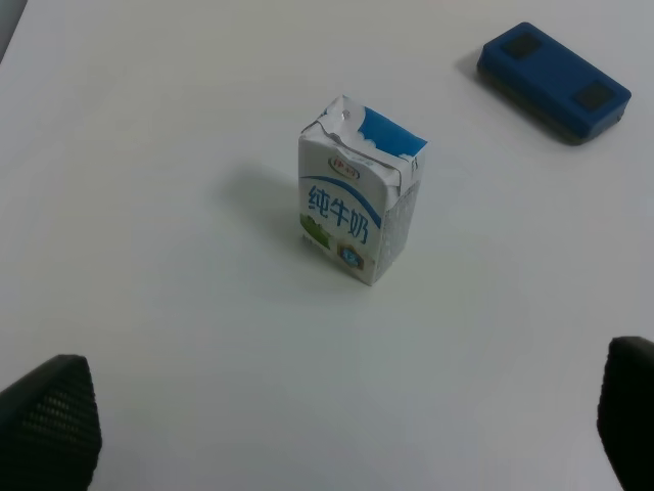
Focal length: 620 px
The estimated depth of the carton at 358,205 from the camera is 36.2 centimeters.
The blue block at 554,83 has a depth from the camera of 48.7 centimeters.
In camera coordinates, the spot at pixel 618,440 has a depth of 11.4 centimeters.
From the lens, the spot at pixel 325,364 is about 38.1 centimeters away.
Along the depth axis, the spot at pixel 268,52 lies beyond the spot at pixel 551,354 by 14.4 centimeters.
